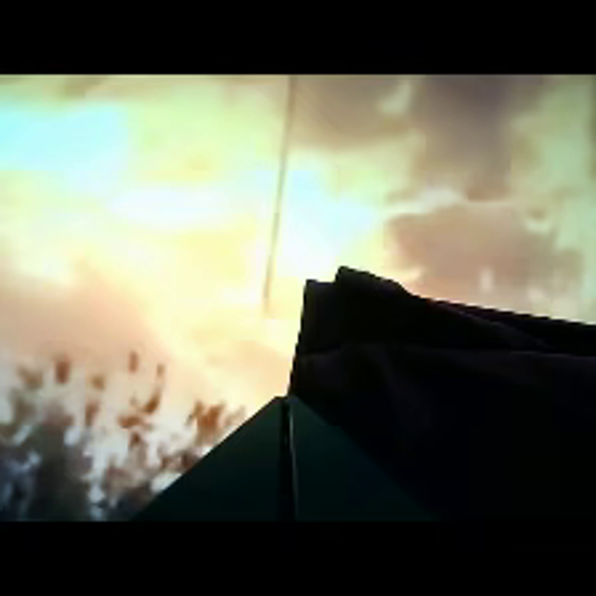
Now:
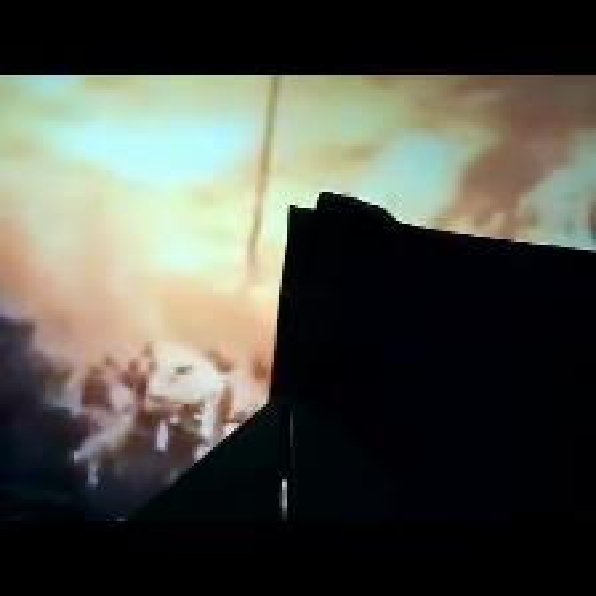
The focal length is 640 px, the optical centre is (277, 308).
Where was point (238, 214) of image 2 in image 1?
[247, 263]
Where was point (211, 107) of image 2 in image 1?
[222, 166]
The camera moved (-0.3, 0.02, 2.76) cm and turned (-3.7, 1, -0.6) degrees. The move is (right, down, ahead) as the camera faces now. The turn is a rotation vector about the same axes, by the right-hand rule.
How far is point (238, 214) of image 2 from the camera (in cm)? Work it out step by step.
In image 1: (247, 263)
Lens distortion: small
Without the rotation = (247, 263) rotated by (3.7, -1, 0.6) degrees = (236, 221)
Disparity in y = 221 − 214 = 7 px, too small to triangulate
Estimated depth ≈ 37.1 cm
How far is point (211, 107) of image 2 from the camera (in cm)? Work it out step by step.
In image 1: (222, 166)
Lens distortion: small
Without the rotation = (222, 166) rotated by (3.7, -1, 0.6) degrees = (211, 121)
Disparity in y = 121 − 107 = 14 px
Pixels from centre = 121 − 308 = -187 px
Depth = (focal length × move down − pixels from centre × move ahead) ÷ disparity = (640 × 0.02 − (-187) × 2.76) ÷ 14 = (12.8 − (-516.12)) ÷ 14 = 528.92 ÷ 14 = 37.8 cm
